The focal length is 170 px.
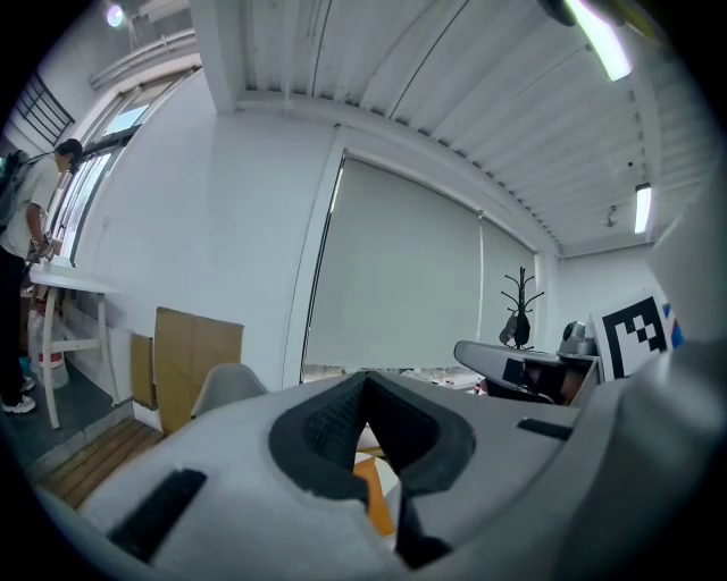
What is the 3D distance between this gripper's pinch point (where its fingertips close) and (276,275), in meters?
0.96

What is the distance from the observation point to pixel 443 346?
143.5 cm

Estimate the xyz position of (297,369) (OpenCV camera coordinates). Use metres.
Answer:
(-0.385, 0.451, 0.905)

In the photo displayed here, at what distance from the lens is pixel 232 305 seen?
829mm

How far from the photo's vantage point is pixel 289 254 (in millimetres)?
945

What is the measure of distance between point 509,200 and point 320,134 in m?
2.23

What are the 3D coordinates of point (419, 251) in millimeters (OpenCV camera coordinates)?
(483, -349, 1416)

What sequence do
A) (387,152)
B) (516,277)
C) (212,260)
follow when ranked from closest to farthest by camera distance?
(212,260)
(387,152)
(516,277)

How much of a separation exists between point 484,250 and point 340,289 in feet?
5.53

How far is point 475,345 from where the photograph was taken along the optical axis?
13.8cm

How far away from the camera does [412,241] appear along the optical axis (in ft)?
4.60

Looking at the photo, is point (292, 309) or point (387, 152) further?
point (387, 152)

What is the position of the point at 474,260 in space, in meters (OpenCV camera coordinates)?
(1.176, -0.334, 1.625)

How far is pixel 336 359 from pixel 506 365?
1.19 meters

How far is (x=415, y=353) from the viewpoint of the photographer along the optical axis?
134.8 centimetres

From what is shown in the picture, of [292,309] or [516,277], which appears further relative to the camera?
[516,277]

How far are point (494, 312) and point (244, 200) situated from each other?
252.8 centimetres

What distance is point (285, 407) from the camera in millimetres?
63

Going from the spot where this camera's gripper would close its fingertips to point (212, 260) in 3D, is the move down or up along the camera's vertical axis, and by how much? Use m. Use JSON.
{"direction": "up", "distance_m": 0.237}

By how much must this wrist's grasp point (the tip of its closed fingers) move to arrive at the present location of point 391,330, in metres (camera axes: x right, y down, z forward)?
(0.207, 0.251, 1.190)

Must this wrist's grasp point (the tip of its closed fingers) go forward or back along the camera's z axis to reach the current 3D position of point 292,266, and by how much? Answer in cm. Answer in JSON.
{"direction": "forward", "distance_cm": 83.8}

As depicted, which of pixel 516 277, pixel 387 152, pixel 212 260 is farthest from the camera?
pixel 516 277

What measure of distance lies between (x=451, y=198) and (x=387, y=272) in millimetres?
1166

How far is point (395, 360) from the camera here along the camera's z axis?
1.30 meters

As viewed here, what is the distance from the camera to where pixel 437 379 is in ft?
4.65

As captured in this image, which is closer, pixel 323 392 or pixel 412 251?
pixel 323 392

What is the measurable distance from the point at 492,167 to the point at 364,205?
5.071 feet
